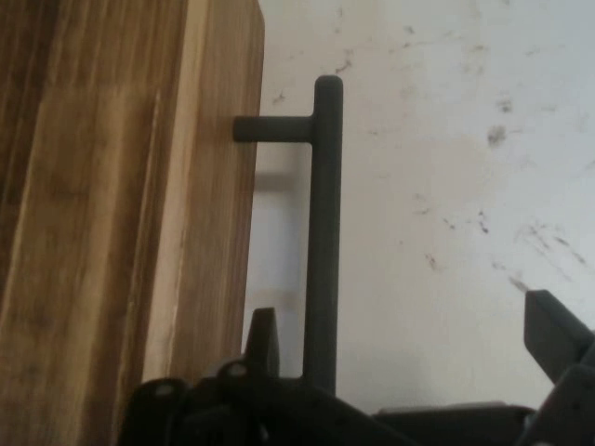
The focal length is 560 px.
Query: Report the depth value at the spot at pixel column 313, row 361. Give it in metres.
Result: 0.256
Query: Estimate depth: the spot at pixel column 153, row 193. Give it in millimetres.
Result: 206
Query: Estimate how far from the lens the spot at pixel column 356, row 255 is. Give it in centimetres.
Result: 32.9
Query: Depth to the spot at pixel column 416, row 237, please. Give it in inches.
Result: 12.9
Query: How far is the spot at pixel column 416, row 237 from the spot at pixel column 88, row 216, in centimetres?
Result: 18.9
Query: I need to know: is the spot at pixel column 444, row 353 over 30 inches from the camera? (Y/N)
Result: N
